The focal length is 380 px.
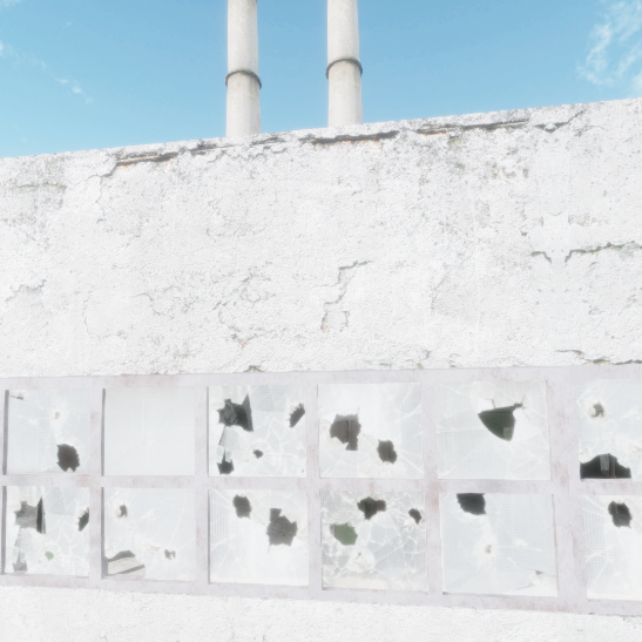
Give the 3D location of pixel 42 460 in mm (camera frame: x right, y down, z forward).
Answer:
(-8268, 4168, 11046)

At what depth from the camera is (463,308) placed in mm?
4061

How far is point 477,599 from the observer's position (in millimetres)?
3788

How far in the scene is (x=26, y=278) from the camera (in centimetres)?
475

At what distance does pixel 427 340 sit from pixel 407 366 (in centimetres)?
35

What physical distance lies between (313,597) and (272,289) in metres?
3.45

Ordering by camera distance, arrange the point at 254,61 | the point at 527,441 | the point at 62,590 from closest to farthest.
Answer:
1. the point at 62,590
2. the point at 527,441
3. the point at 254,61

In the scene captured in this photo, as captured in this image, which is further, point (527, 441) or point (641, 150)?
point (527, 441)

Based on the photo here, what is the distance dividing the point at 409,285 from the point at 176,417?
39.5ft

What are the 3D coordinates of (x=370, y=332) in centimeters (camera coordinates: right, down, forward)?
(55, 14, 416)

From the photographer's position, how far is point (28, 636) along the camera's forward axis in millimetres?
4298

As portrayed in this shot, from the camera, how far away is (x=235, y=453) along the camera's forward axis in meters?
18.9

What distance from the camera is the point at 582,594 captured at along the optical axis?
3673 mm

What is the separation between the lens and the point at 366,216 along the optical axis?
4.29 meters

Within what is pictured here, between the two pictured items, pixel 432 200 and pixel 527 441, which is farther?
pixel 527 441

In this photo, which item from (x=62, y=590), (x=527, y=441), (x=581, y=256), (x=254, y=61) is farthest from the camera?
(x=254, y=61)

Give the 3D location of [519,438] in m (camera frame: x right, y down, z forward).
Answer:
(6.09, 3.62, 11.33)

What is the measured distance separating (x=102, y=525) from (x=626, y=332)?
6220 millimetres

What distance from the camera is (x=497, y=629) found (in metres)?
3.70

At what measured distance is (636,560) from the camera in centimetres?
907

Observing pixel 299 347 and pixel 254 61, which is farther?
pixel 254 61

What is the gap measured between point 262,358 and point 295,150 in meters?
2.44

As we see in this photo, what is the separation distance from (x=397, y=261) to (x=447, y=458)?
686 inches
